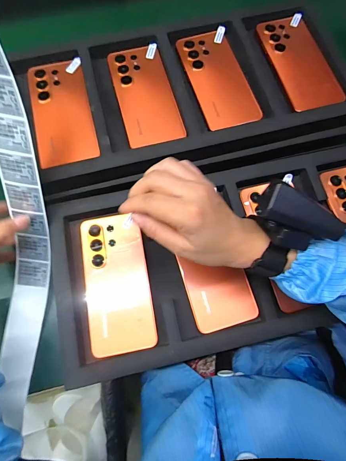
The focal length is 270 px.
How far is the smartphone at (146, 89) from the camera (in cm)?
37.5
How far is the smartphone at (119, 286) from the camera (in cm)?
33.4
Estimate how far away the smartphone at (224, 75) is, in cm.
38.3
